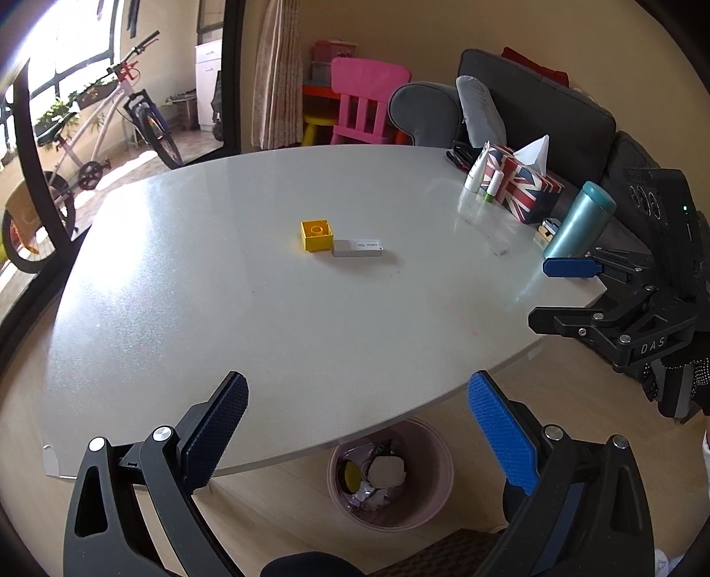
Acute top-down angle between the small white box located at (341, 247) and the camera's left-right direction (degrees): 6
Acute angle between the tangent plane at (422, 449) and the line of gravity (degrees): 2
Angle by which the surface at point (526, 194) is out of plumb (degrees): 2
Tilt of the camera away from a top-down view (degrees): 42
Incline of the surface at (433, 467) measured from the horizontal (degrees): 86
